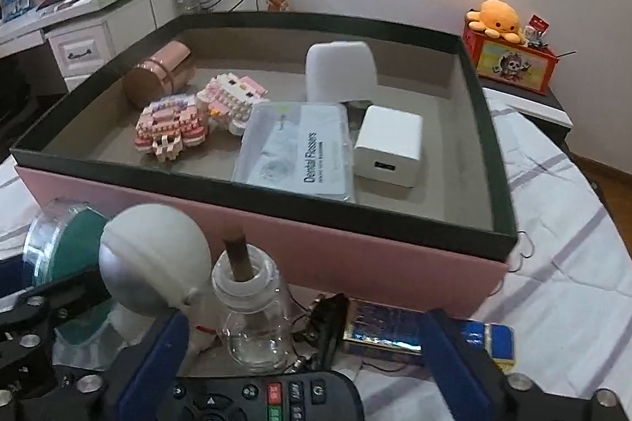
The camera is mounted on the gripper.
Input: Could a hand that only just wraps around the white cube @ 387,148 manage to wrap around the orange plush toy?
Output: no
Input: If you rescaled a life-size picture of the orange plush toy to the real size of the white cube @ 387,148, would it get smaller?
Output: yes
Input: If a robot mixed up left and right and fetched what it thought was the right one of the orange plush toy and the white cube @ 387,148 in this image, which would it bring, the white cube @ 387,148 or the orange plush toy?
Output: the white cube
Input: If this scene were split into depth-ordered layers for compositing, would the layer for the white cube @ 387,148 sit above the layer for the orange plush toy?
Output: yes
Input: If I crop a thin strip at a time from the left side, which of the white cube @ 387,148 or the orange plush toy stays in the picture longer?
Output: the orange plush toy
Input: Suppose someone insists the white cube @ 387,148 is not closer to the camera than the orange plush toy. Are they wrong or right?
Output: wrong
